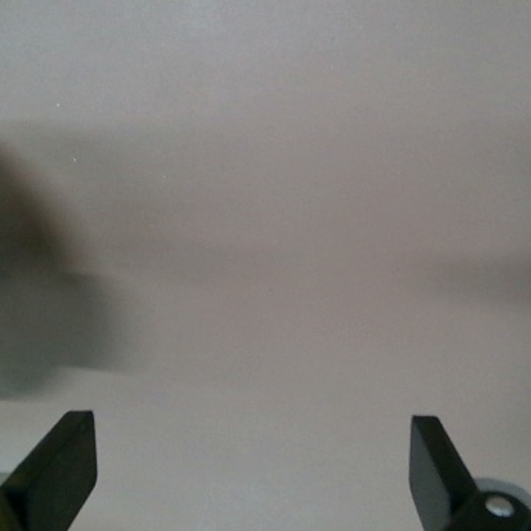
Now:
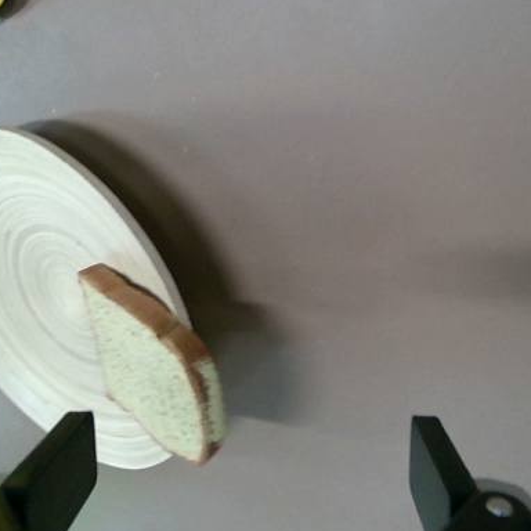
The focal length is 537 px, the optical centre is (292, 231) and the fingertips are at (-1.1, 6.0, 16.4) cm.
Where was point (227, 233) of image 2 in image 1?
[89, 221]
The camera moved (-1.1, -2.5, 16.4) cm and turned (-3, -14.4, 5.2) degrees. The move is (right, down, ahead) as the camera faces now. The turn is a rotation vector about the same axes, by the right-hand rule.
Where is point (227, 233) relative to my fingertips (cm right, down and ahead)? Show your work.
Same point in image 1: (89, 221)
Lens distortion: small
Without the rotation = (89, 221) rotated by (3, 14.4, -5.2) degrees = (231, 206)
Parallax in y = 206 − 233 = -27 px
Pixels from centre = 206 − 231 = -25 px
Depth = (focal length × move down − pixels from centre × move ahead) / parallax = (537 × (-2.5) − (-25) × 16.4) / (-27) = (-1342.5 − (-410)) / (-27) = -932.5 / (-27) = 34.5 cm
Right of the camera = (x − centre x) × depth / focal length = (227 − 292) × 34.5 / 537 = -4.2 cm
Down from the camera = (y − centre y) × depth / focal length = (233 − 231) × 34.5 / 537 = 0.1 cm
From the fingertips = (right, down, depth) − fingertips = (-4.2, 0.1, 34.5) − (-1.1, 6.0, 16.4) = (-3.1, -5.9, 18.1) cm
Between the fingers? no
